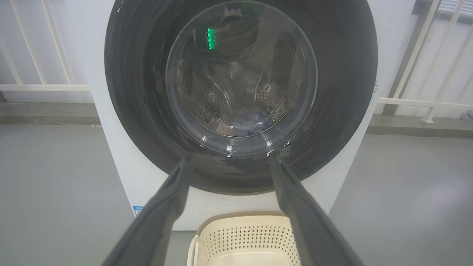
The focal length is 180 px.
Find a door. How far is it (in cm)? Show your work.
Position in the image: (332, 110)
Edge pixels: (110, 97), (371, 97)
Size in the image = 371 − 110 = 261 px
Physical size ≈ 49.3 cm
Distance from the camera = focal length × physical size / size in the image = 180 × 49.3 / 261 = 34.0 cm
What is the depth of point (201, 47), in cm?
33.0
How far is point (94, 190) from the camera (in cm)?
72.0
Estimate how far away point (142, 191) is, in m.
0.480
